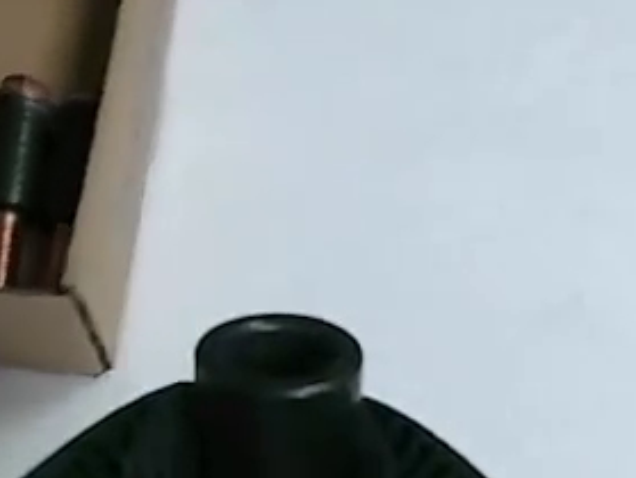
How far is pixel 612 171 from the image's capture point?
314 millimetres

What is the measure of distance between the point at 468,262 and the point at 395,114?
0.181ft

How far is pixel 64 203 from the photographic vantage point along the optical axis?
11.34 inches

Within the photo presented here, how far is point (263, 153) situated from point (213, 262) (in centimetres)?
4.0

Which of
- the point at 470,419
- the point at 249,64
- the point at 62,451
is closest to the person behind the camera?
the point at 62,451

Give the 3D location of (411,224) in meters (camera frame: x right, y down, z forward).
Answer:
(0.028, -0.004, 0.304)

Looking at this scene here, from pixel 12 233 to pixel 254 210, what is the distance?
0.069 m

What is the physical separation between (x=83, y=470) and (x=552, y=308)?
20.1 cm

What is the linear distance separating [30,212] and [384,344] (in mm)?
106

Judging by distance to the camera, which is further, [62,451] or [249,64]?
[249,64]

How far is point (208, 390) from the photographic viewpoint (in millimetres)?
119

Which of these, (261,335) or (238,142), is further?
(238,142)

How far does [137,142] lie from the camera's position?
0.286 meters

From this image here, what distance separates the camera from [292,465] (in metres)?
0.119

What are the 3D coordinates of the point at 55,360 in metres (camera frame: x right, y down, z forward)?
(-0.070, 0.032, 0.272)

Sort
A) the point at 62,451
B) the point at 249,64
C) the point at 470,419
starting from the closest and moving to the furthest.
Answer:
the point at 62,451 → the point at 470,419 → the point at 249,64

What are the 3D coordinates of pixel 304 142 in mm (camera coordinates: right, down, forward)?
(-4, -30, 317)

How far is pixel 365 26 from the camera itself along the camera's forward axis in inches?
13.33

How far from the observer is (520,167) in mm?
314

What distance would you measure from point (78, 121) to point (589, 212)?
0.152m

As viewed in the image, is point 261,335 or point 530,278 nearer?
point 261,335

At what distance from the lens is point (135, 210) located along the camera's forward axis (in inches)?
11.43

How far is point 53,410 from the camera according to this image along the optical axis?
0.275 meters
